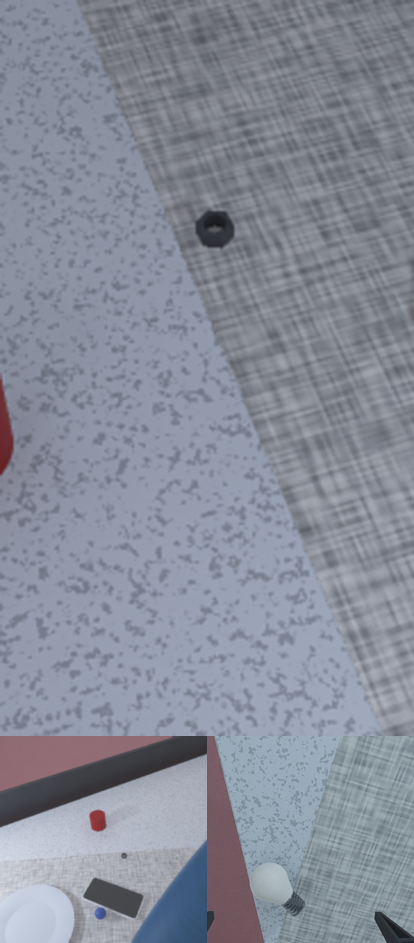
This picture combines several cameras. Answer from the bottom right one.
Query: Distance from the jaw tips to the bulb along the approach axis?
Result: It's 2 centimetres.
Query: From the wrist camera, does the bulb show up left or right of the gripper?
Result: The answer is left.
